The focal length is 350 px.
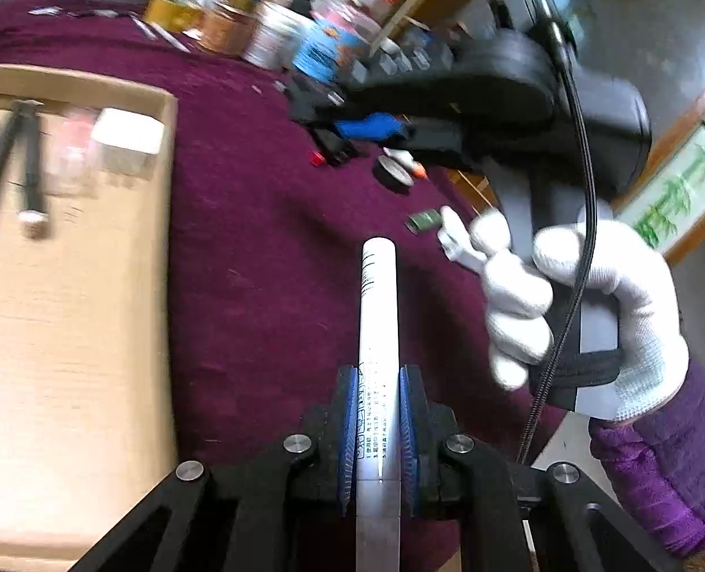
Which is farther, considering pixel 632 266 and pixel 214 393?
pixel 214 393

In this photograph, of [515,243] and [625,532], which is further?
[515,243]

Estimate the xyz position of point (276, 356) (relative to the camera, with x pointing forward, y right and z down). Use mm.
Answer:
(179, -40, 37)

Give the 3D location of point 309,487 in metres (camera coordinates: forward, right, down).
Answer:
(0.068, -0.010, 0.044)

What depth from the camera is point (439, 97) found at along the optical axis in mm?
110

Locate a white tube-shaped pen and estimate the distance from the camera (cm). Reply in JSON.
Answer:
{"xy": [379, 336], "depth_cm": 12.9}

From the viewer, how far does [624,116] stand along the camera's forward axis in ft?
0.265

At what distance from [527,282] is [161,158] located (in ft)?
0.668

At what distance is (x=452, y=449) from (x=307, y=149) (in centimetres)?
35.5

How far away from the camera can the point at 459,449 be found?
74 mm

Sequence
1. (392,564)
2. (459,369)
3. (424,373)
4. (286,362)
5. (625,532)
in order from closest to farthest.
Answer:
(625,532)
(392,564)
(286,362)
(424,373)
(459,369)

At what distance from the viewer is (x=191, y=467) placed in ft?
0.220

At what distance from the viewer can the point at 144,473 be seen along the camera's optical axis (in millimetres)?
103

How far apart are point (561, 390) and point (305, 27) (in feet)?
1.951

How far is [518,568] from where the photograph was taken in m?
0.038

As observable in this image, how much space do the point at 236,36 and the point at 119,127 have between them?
35.3 centimetres

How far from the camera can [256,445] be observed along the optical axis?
0.462 ft

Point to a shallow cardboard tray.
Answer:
(59, 336)

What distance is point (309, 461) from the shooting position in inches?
2.91
